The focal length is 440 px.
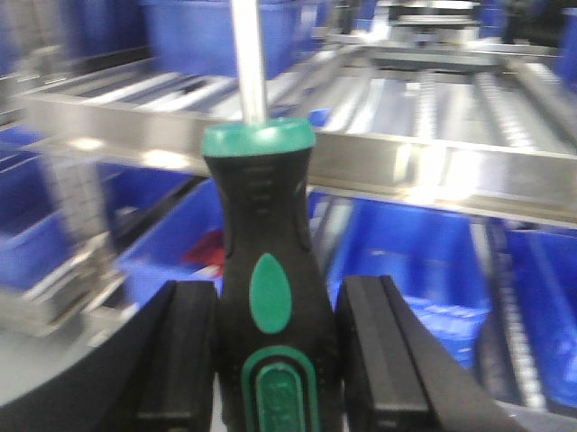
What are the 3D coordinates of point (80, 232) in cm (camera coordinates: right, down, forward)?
(-52.2, 9.7, 117.8)

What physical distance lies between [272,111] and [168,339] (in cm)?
77.1

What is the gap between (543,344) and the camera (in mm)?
909

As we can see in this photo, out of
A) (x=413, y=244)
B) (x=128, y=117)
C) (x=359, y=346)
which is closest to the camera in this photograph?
(x=359, y=346)

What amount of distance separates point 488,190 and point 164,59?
2.855ft

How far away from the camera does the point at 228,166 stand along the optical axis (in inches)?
3.71

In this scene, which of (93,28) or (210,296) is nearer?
(210,296)

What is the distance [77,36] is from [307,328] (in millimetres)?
1166

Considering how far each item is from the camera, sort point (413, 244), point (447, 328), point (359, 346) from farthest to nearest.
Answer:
point (413, 244)
point (447, 328)
point (359, 346)

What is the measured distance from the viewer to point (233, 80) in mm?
1017

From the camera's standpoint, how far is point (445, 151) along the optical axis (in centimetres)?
63.5

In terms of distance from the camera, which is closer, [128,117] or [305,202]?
[305,202]

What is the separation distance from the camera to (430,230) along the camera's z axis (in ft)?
4.286

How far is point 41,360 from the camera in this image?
118.4 centimetres

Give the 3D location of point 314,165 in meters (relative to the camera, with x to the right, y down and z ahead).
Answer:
(0.056, -0.049, 0.691)

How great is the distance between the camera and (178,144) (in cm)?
76.1

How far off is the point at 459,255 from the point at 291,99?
0.666m

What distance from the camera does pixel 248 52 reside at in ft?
0.331

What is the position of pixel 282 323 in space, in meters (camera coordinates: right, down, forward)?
(0.001, 0.028, 0.098)

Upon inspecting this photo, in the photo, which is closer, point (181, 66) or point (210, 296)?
point (210, 296)

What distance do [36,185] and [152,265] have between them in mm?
535

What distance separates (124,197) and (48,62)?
0.572 m

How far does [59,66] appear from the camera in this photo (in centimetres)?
97.4
